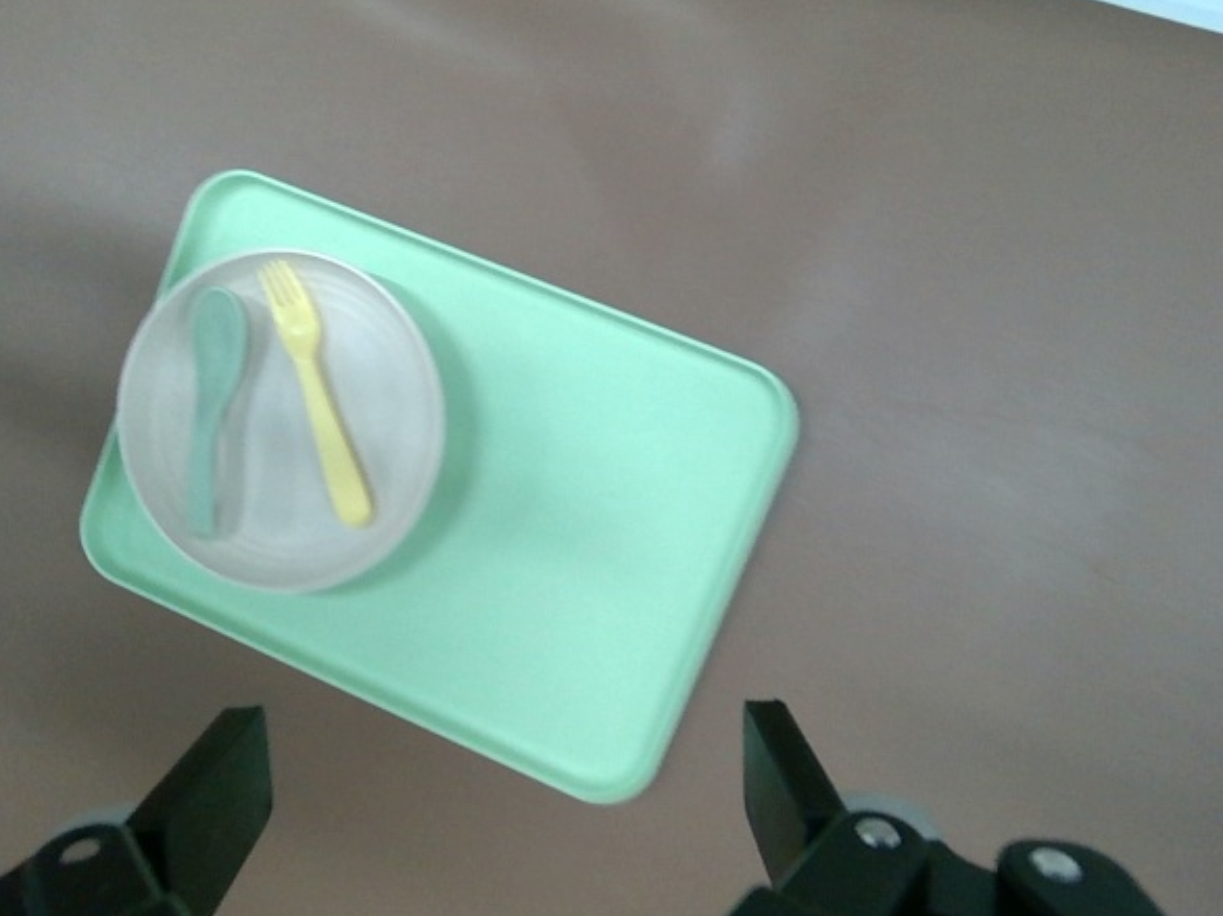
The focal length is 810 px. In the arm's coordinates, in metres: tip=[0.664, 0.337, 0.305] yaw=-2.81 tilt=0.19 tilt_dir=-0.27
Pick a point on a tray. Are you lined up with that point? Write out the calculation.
Tray: at (577, 547)
Spot straight below the gripper: (619, 522)
Gap right in the picture ~ -0.024 m
Gap up in the picture ~ -0.014 m
Picture right, in the arm's axes = (cos(yaw), sin(yaw)) = (cos(-2.81), sin(-2.81)) = (-0.946, -0.326)
Picture up, in the arm's axes = (-sin(yaw), cos(yaw)) = (0.326, -0.946)
Move = gap right * picture right + gap up * picture up = -0.024 * (-0.946, -0.326) + (-0.014) * (0.326, -0.946) = (0.018, 0.021) m
Target = tip + move = (0.664, 0.337) + (0.018, 0.021) = (0.682, 0.358) m
Distance to move = sqrt(0.018**2 + 0.021**2) = 0.028 m
Lined up (within 0.02 m)? 0.028 >= 0.02, so no
